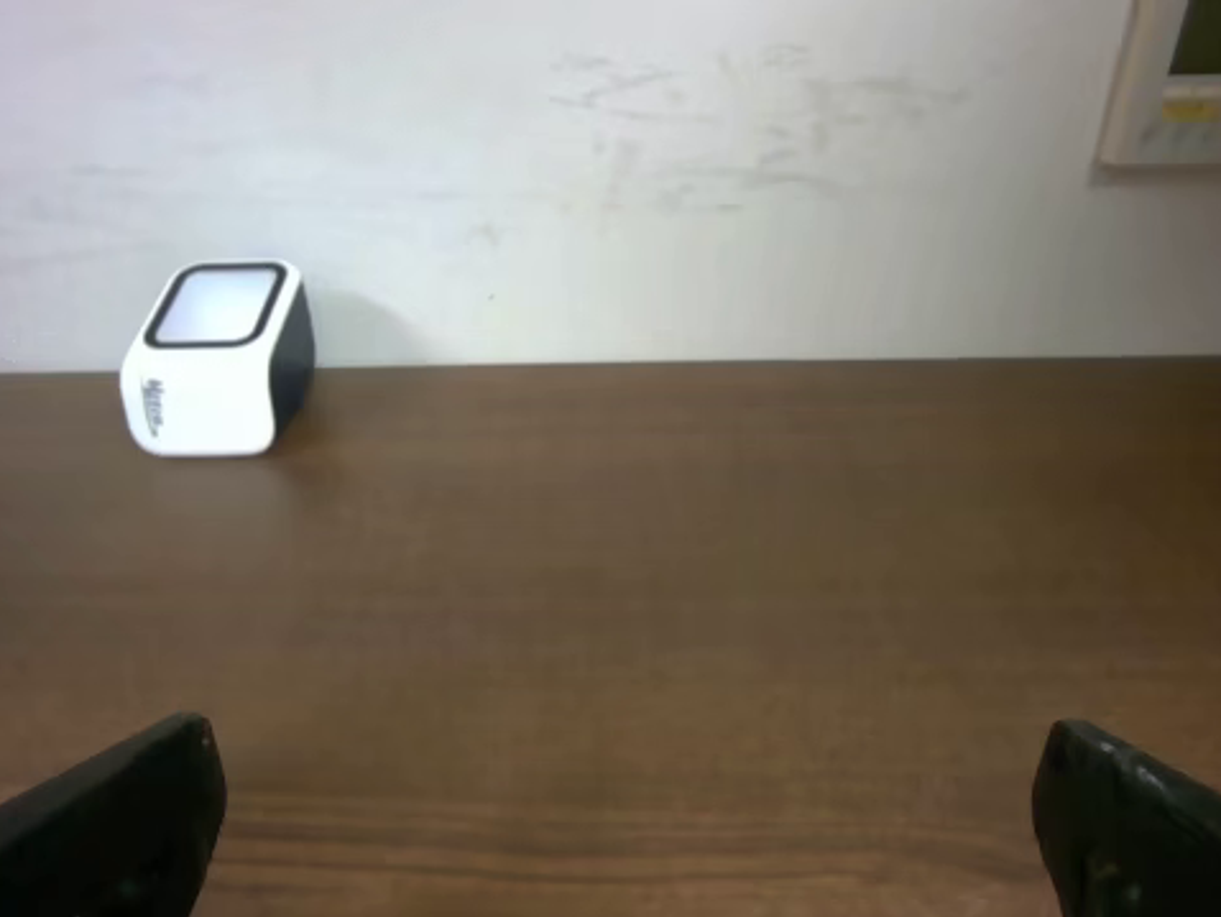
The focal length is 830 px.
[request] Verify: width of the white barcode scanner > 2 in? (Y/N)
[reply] Y
